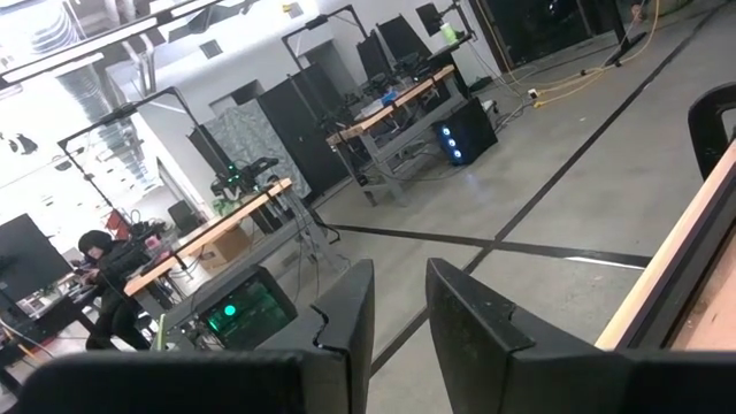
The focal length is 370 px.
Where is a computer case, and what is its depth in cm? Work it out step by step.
Location: (466, 136)
Edge pixels: (443, 148), (489, 120)
Size in pixels = sqrt((489 - 443)^2 + (148 - 120)^2) = 54 px
Actual size: about 54.3 cm
Depth = focal length * actual size / size in pixels = 370 * 54.3 / 54 = 372.1 cm
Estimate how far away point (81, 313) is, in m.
2.511
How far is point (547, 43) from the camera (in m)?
4.732
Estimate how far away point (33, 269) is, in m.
2.376
